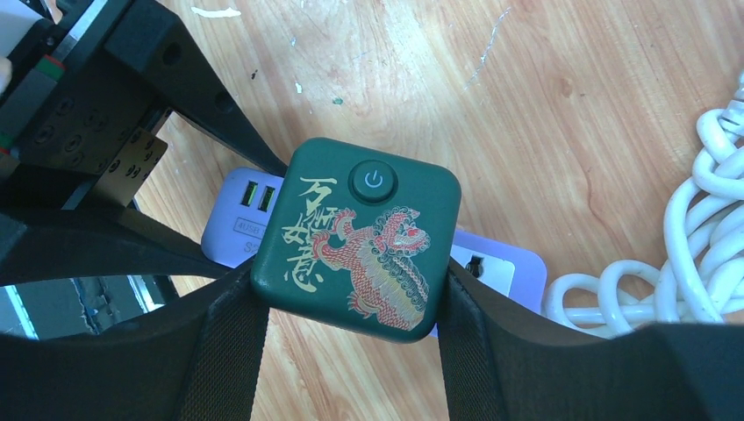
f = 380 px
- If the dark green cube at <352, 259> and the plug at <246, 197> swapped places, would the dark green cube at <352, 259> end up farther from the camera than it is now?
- Yes
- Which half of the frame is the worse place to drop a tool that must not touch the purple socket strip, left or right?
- Right
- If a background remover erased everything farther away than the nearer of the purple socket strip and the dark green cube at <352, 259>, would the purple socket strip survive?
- No
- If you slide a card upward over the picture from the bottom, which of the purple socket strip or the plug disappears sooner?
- The purple socket strip
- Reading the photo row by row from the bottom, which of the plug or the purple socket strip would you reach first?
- The purple socket strip
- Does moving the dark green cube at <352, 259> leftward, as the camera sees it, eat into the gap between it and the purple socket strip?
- No
